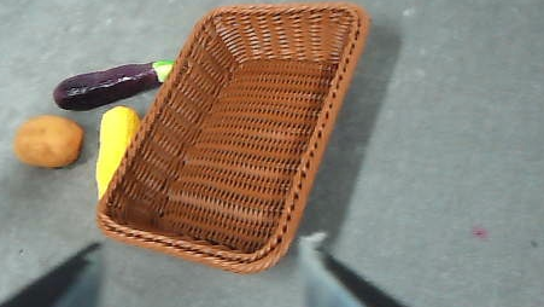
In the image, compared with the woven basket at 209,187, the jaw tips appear lower.
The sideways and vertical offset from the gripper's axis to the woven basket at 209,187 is 0.2 cm left and 15.5 cm down.
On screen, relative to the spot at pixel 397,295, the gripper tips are higher.
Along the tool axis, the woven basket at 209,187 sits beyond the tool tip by 36.7 cm.
